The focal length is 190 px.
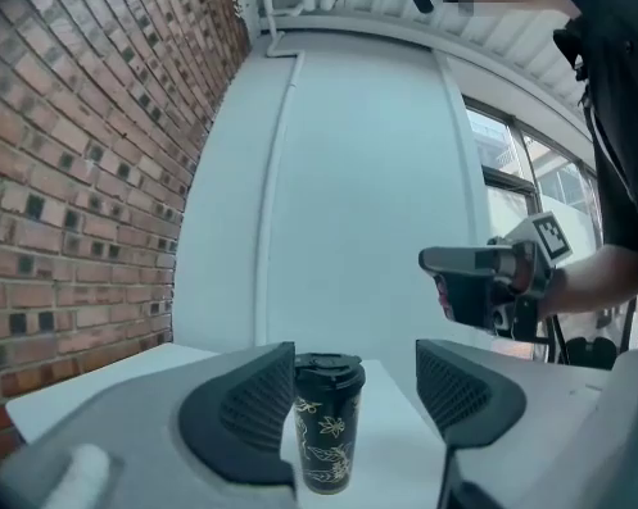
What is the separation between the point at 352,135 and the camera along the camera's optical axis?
770mm

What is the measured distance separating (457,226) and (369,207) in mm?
408

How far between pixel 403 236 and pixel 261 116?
0.868 meters

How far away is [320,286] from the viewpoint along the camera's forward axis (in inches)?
27.53

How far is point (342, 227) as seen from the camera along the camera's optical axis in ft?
2.365

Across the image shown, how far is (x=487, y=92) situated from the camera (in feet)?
3.133

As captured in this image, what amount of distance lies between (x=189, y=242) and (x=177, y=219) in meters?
0.109

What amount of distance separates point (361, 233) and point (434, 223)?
32.1cm

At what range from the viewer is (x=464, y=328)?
0.643 metres

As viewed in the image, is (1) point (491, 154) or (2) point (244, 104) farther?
(1) point (491, 154)

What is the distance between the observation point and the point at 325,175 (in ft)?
2.463

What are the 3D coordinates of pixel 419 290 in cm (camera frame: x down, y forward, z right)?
(14.3, 67.7, 38.4)

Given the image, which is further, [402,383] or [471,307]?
[402,383]

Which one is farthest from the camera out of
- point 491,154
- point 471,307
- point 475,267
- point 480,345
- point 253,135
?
point 491,154

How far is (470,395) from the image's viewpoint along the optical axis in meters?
0.044

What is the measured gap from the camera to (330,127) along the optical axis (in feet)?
2.560

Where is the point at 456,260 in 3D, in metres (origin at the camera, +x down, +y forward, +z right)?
(0.007, 0.166, 0.139)
